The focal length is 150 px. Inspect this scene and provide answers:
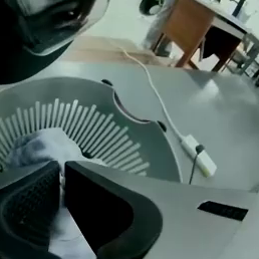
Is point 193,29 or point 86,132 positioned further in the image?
point 193,29

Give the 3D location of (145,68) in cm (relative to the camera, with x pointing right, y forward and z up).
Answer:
(10.7, 89.1, 34.4)

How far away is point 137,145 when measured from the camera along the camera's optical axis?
0.319 metres

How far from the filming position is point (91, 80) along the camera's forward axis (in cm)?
25.3

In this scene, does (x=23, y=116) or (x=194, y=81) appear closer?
(x=23, y=116)

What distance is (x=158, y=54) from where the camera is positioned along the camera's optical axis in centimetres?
132.5

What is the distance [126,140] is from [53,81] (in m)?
0.189

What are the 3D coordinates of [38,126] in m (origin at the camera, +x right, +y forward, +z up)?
(-0.208, 0.320, -0.003)

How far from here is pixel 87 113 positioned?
1.071 ft

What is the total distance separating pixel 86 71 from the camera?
2.204ft

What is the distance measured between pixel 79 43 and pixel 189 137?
94.2 centimetres

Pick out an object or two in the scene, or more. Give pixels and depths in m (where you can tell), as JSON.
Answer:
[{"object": "desk", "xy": [205, 23]}, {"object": "cloth", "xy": [73, 242]}, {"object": "basket", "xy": [135, 123], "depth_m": 0.306}]

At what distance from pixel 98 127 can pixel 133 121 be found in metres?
0.093

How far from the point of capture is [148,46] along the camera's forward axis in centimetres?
137.7

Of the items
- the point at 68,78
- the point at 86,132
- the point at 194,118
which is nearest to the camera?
the point at 68,78

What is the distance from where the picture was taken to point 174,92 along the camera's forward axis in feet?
2.885

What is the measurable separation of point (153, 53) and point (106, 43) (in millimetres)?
420

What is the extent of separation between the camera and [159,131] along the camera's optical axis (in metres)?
0.275
